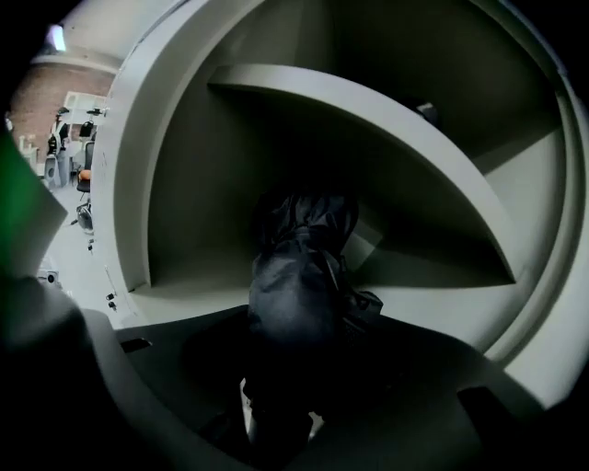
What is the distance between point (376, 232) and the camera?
14.97 inches

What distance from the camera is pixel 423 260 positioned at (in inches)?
6.79

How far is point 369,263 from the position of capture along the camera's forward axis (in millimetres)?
369

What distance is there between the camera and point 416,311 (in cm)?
13.7

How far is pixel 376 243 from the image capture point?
1.281 feet

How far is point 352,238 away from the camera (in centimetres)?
41.3

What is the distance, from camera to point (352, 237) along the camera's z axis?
1.351ft

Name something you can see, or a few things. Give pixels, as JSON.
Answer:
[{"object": "black folded umbrella", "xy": [298, 286]}, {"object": "shelf", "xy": [368, 120]}, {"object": "compartment floor", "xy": [433, 267]}]

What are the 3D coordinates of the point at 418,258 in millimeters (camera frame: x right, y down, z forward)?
(208, 40, 189)

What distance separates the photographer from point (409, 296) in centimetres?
16.5
